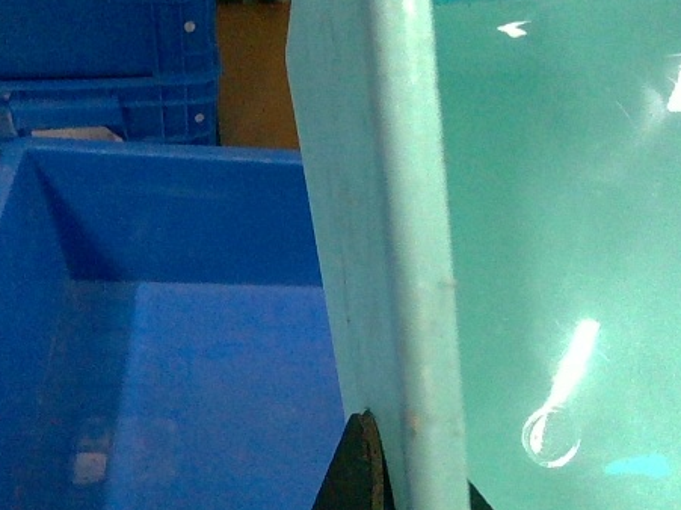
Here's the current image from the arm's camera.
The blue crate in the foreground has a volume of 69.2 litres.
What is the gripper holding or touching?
No held object visible; its dark tips are at the pale teal wall, possibly touching it

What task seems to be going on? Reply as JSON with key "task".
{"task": "moving the gripper over the bins, perhaps to pick or place something"}

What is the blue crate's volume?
69.2 litres

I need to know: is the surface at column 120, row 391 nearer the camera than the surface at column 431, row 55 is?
No.

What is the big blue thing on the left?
An open plastic crate

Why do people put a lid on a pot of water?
A lid traps heat, so the water boils sooner.

